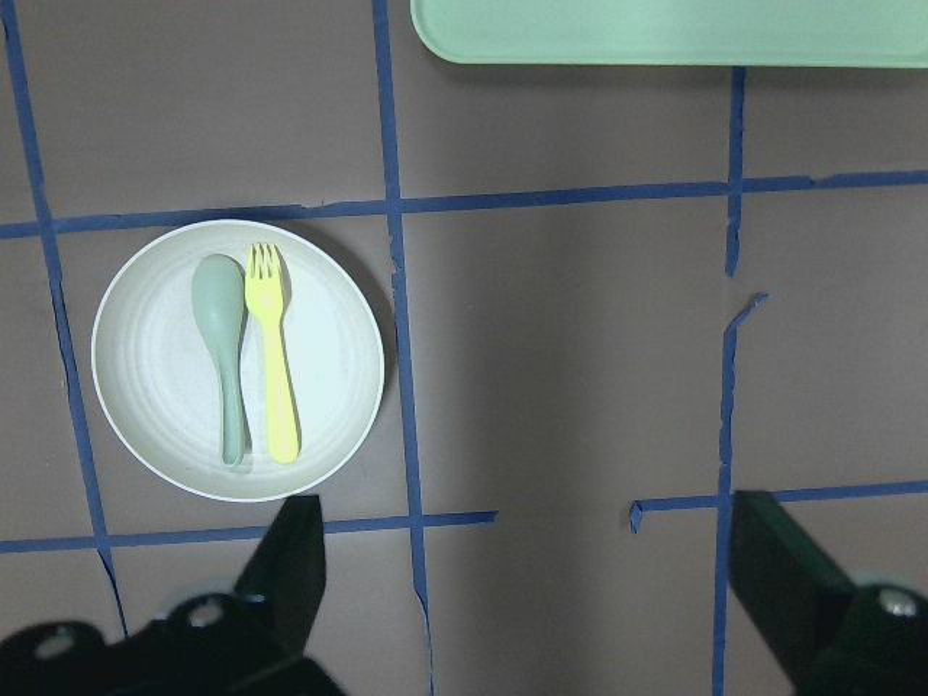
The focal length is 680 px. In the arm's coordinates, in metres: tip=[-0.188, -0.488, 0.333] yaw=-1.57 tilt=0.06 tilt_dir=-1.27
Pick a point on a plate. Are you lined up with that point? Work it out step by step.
Plate: pixel (335, 361)
Going straight down, the gripper lands at: (476, 313)
Error right in the picture ~ -0.101 m
Error up in the picture ~ -0.033 m
Picture right, in the arm's axes = (cos(yaw), sin(yaw)) = (cos(-1.57), sin(-1.57)) = (0.001, -1.000)
Picture up, in the arm's axes = (-sin(yaw), cos(yaw)) = (1.000, 0.001)
Move = error right * picture right + error up * picture up = -0.101 * (0.001, -1.000) + (-0.033) * (1.000, 0.001) = (-0.033, 0.101) m
Goal = tip + move = (-0.188, -0.488) + (-0.033, 0.101) = (-0.221, -0.387) m
Distance to move = sqrt((-0.033)**2 + 0.101**2) = 0.106 m
Lined up (within 0.02 m)? 0.106 >= 0.02, so no
